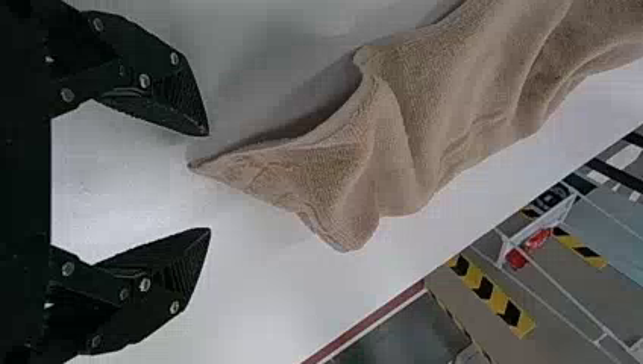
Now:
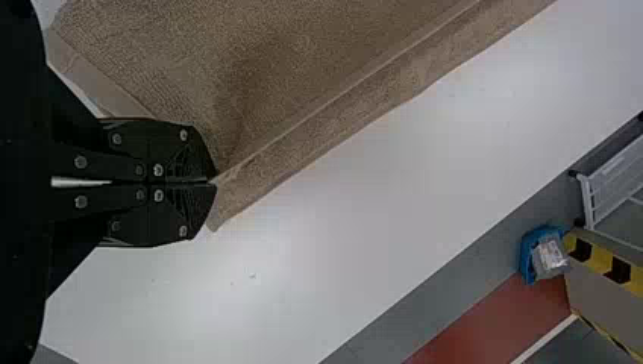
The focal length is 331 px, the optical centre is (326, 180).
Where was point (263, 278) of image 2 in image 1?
out of view
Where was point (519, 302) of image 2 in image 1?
hidden
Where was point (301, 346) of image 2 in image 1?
out of view
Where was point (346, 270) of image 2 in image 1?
out of view
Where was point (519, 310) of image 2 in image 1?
hidden
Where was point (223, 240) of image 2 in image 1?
out of view
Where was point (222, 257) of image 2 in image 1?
out of view
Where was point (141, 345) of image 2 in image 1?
out of view
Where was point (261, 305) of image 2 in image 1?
out of view
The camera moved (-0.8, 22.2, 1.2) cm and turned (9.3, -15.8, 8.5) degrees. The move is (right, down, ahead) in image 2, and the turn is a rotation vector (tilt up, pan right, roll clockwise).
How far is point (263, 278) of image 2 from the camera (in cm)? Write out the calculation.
Same point in image 1: out of view, so can't triangulate
Depth by eye: about 31.8 cm
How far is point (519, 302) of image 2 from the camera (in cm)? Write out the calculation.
Same point in image 1: hidden, so can't triangulate
Depth by eye: about 208.0 cm
